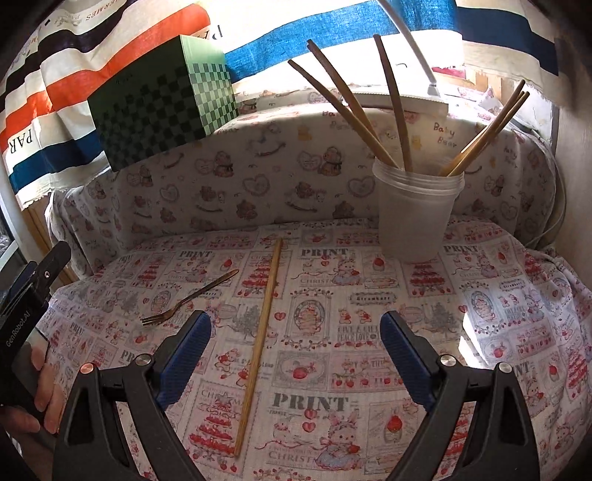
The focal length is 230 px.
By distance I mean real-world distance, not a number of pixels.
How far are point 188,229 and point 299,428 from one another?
12.37 inches

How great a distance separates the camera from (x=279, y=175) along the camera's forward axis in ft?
0.883

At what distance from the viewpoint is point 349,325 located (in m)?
0.184

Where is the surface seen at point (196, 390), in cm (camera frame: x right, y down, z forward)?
(-8.3, 11.7, 14.9)

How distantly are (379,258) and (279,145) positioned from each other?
0.559ft

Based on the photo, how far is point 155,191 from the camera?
11.28 inches

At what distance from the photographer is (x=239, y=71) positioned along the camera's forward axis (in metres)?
0.278

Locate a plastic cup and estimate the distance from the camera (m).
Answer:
(416, 218), 0.192 m

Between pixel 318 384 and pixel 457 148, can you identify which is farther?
pixel 457 148

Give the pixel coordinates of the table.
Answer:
[499, 296]

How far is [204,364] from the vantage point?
0.552ft

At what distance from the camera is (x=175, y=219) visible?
1.047 ft

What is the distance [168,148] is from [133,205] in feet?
0.491

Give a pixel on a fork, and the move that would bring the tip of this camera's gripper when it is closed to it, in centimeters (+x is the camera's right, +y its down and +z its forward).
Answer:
(213, 283), offset (-9.4, 0.1, 11.3)

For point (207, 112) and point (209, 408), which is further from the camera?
point (207, 112)

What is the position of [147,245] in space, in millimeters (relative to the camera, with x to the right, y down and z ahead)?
(-257, -7, 333)

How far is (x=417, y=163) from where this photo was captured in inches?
9.15

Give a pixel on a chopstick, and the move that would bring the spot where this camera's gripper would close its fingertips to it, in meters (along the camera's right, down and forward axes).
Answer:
(261, 326), offset (-0.032, 0.031, 0.064)

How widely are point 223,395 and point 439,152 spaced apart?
1.106 feet

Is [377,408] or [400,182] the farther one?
[400,182]

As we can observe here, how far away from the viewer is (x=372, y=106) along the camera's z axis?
21.8 cm
